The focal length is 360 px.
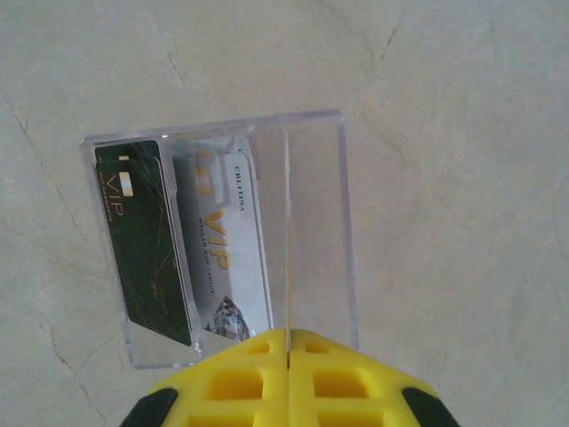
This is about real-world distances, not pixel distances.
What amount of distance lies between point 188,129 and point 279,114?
0.048 meters

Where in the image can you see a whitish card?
(223, 250)

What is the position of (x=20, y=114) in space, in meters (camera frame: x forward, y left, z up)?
(0.173, 0.129, 0.048)

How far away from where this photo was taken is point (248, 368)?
7.0cm

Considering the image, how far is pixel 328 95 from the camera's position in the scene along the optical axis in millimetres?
192

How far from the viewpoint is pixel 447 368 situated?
0.781 ft

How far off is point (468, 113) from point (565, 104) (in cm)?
6.2

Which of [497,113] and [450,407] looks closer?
[497,113]

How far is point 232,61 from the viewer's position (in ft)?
0.596

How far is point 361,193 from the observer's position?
0.205m

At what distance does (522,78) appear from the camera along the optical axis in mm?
205

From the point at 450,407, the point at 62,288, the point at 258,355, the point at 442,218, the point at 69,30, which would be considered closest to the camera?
the point at 258,355

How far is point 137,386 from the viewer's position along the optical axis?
210 millimetres

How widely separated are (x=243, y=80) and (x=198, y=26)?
0.033 metres

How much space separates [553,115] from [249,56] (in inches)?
7.11

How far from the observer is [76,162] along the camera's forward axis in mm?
181

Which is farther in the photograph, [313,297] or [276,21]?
[313,297]

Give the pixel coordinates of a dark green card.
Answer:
(146, 241)

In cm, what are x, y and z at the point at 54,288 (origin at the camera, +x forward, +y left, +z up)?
(19.2, 12.5, -4.1)
